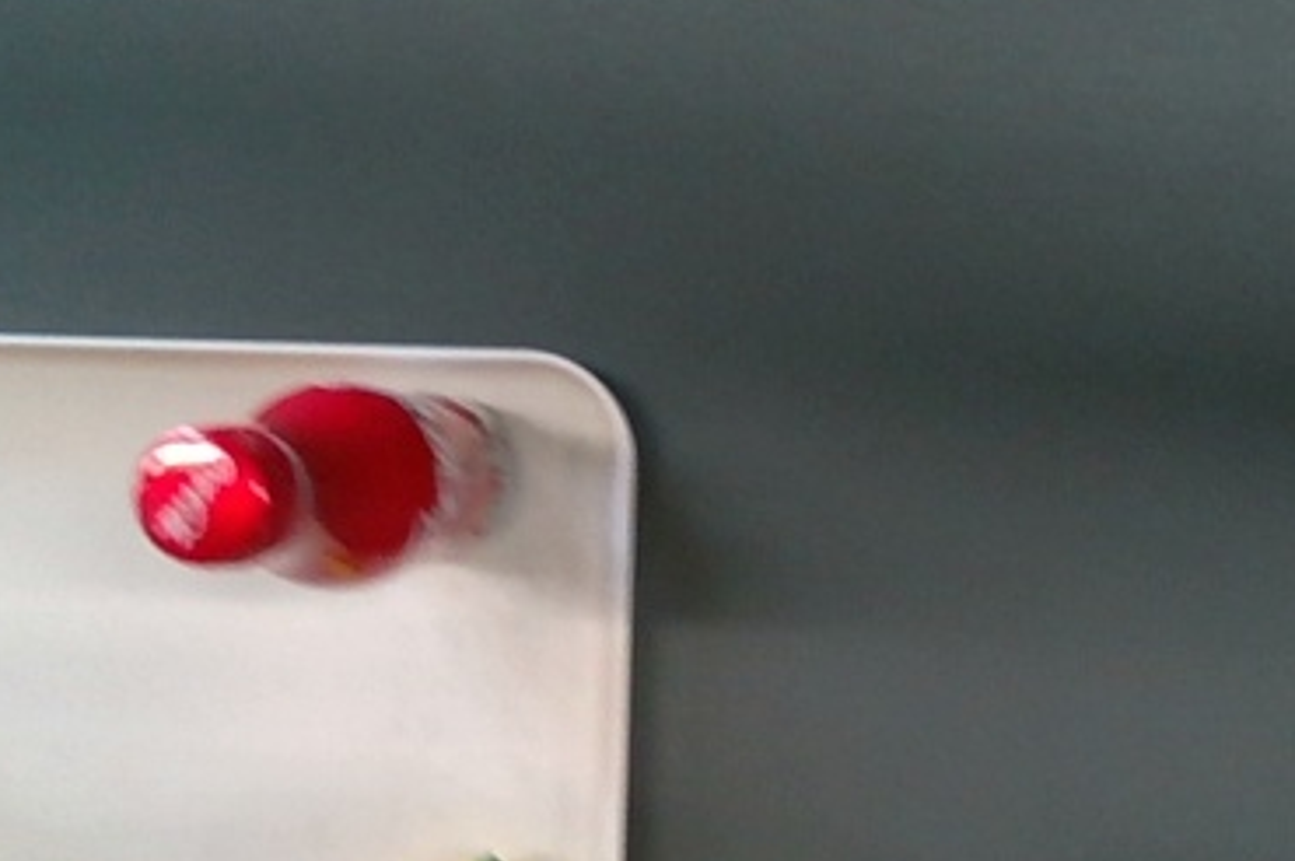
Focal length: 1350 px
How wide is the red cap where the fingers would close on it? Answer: About 30 mm.
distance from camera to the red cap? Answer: Somewhere near 262 mm.
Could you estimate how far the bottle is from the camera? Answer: It's roughly 302 mm from the lens.
